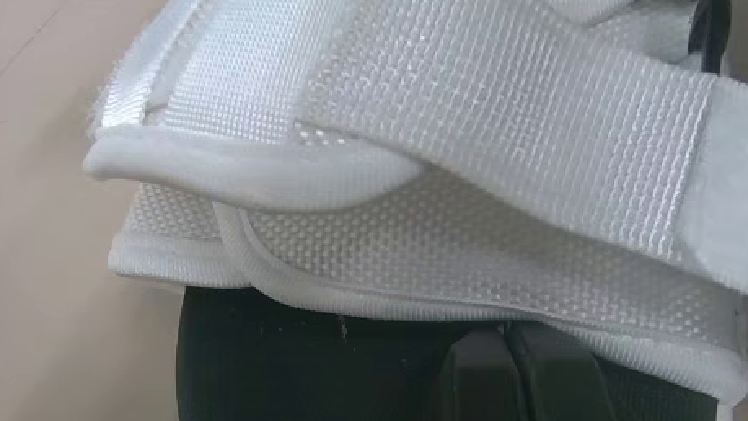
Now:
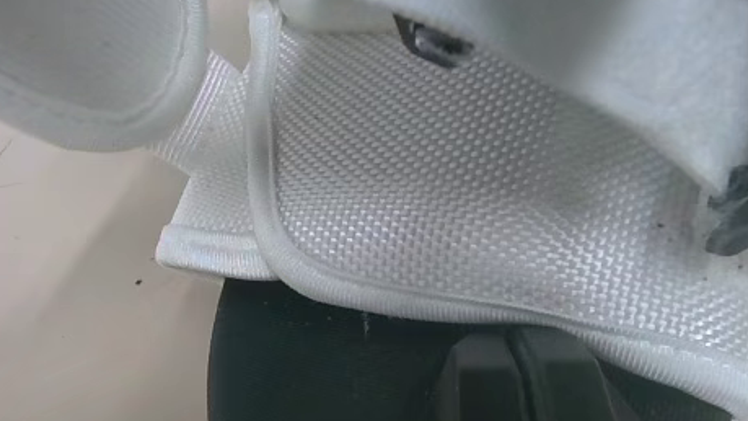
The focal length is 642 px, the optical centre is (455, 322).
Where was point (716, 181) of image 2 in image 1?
moved
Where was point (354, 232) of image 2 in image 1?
moved
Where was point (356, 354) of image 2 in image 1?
moved
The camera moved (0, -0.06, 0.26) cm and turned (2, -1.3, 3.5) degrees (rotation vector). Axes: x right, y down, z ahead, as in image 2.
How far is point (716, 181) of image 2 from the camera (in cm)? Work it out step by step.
Match in image 1: it moved, so can't triangulate
Depth by eye: about 7.2 cm
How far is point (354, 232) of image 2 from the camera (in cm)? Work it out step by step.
Match in image 1: it moved, so can't triangulate
Depth by eye: about 9.9 cm
